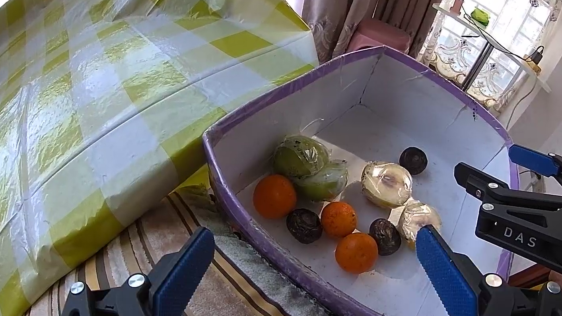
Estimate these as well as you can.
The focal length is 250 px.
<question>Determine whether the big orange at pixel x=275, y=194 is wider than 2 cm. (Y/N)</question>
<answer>Y</answer>
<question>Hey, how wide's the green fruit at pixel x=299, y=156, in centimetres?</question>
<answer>Around 5.8 cm</answer>
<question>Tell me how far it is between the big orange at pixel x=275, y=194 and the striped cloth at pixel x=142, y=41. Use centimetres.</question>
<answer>Around 26.2 cm</answer>
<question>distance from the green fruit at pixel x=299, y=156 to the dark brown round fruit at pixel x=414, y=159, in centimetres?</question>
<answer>Around 17.1 cm</answer>
